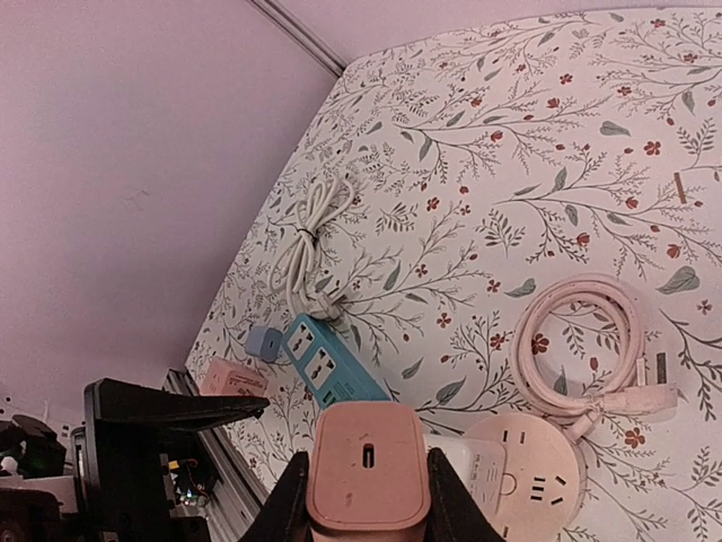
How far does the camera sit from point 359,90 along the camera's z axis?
0.65 meters

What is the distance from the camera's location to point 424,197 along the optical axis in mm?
423

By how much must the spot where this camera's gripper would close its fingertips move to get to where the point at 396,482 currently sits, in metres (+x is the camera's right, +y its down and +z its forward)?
(0.007, -0.003, -0.013)

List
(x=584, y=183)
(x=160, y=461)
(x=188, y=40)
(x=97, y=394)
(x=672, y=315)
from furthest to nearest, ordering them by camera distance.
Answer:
(x=188, y=40)
(x=584, y=183)
(x=672, y=315)
(x=160, y=461)
(x=97, y=394)

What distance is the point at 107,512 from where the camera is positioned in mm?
120

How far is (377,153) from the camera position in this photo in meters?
0.52

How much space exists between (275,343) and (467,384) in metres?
0.27

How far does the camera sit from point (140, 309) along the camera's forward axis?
63.4 centimetres

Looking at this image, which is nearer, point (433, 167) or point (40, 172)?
point (433, 167)

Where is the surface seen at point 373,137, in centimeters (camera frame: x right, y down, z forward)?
(1.7, -19.4, 54.5)

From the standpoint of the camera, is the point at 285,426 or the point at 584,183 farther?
the point at 285,426

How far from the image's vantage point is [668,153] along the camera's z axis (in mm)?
246

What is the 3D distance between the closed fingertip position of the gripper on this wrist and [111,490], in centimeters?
12.8

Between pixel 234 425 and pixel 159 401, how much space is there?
38.4 cm

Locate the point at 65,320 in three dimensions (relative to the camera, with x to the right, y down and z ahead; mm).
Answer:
(-529, 91, 542)

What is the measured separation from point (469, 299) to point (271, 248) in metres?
0.37

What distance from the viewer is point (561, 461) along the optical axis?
19.9cm

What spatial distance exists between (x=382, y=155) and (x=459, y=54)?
198 millimetres

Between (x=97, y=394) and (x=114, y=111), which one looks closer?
(x=97, y=394)

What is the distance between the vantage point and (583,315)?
0.26 metres

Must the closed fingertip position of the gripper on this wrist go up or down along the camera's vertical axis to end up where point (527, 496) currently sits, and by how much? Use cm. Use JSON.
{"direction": "down", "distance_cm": 9.3}

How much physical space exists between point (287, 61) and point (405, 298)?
1.963 ft

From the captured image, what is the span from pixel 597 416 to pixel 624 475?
0.05 metres

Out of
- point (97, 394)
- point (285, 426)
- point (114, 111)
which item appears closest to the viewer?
point (97, 394)

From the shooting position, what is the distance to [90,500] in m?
0.12

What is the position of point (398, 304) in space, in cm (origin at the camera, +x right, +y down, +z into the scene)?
(3.6, 3.5, 38.4)

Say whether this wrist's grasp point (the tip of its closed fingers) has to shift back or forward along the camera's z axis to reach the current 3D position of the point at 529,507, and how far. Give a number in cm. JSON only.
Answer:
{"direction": "forward", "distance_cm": 10.4}
